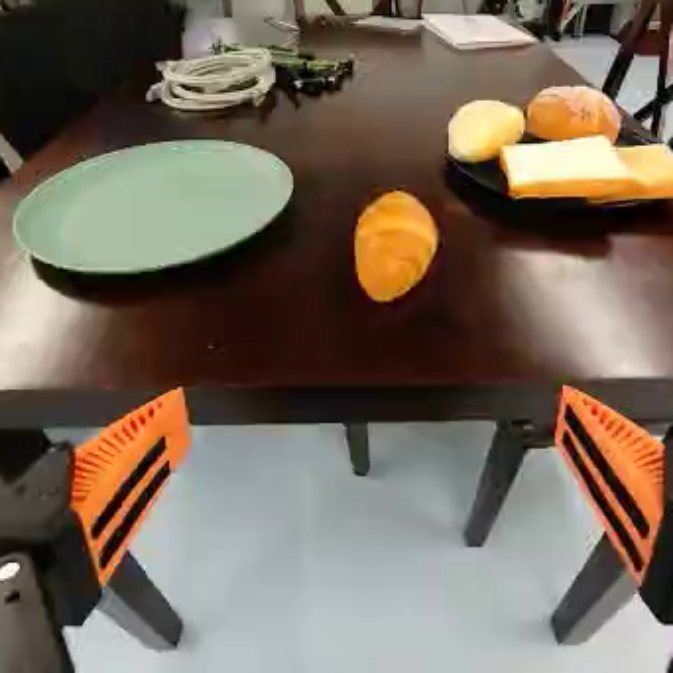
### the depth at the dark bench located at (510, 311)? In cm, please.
The camera is 35.7 centimeters from the dark bench located at (510, 311).

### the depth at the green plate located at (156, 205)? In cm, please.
The camera is 46.7 centimeters from the green plate located at (156, 205).

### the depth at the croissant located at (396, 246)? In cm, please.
The camera is 35.8 centimeters from the croissant located at (396, 246).

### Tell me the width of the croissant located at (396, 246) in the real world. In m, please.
That'd be about 0.065 meters.

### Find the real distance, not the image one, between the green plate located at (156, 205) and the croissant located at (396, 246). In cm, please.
Approximately 26.2 centimeters.

